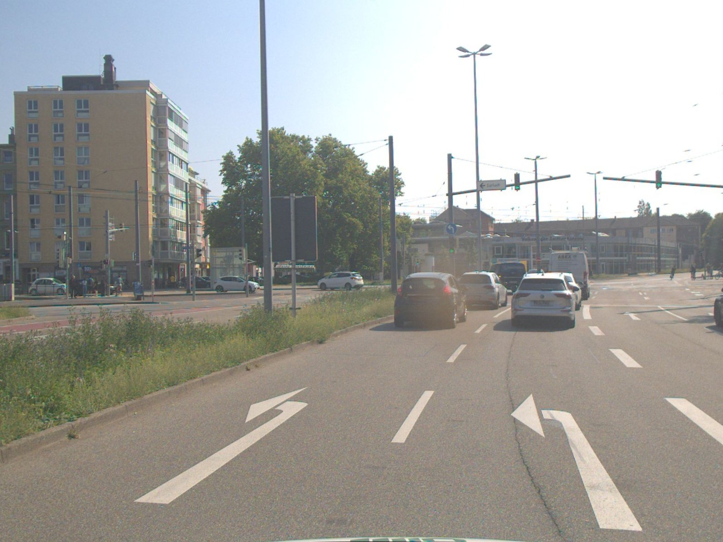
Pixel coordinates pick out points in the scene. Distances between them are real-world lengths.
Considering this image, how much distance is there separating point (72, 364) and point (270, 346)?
12.5ft

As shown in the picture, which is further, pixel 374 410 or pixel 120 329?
pixel 120 329

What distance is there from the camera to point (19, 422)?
20.9ft

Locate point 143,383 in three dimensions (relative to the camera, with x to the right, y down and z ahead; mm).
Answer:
(-2512, 1232, 8432)

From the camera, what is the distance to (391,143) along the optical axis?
32.4 meters

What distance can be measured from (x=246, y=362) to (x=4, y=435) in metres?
5.39

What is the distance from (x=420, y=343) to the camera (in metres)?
15.3

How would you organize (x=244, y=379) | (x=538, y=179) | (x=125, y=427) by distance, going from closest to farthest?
(x=125, y=427), (x=244, y=379), (x=538, y=179)

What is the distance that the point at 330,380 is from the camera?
34.2 feet

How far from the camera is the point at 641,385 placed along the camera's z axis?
9878 mm

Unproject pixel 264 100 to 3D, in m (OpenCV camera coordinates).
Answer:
(-2.21, -3.70, 16.60)

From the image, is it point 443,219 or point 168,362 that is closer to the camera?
point 168,362

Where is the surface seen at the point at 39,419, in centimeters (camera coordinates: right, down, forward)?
(-291, 128, 665)

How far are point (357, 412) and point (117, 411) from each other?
8.29 feet

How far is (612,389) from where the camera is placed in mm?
9641

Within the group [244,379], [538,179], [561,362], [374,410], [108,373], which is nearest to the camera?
[374,410]

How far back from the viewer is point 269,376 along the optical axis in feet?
35.4

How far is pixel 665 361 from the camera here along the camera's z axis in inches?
490

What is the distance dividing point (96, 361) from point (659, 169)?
32.2 metres

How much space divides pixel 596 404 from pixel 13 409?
630cm

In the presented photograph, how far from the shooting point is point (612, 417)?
25.5 ft

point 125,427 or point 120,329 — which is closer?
point 125,427

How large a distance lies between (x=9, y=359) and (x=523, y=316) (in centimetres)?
1371
